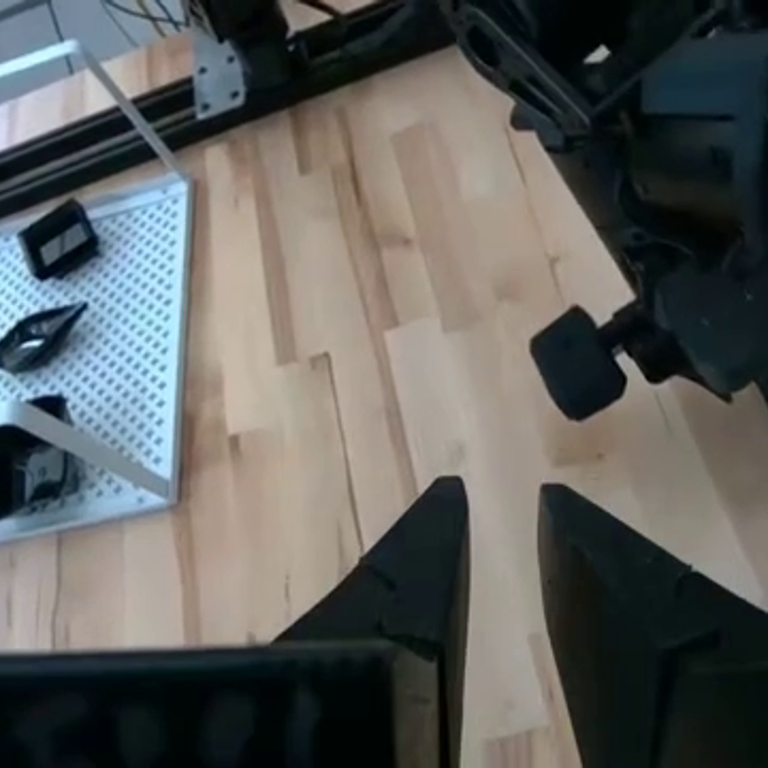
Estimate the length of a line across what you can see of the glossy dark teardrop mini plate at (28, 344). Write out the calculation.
Physical size ≈ 8.5 cm
Opposite edges: (1, 368), (78, 304)
Apparent size = sqrt((78 - 1)^2 + (368 - 304)^2) = 100 px
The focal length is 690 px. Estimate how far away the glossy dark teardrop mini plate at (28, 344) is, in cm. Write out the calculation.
Depth = focal length * physical size / apparent size = 690 * 8.5 / 100 = 58.6 cm
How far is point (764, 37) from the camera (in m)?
0.217
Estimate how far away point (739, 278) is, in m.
0.292
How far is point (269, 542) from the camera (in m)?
0.467
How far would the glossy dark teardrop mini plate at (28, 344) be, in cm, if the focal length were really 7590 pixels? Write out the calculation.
Depth = focal length * physical size / apparent size = 7590 * 8.5 / 100 = 645.1 cm
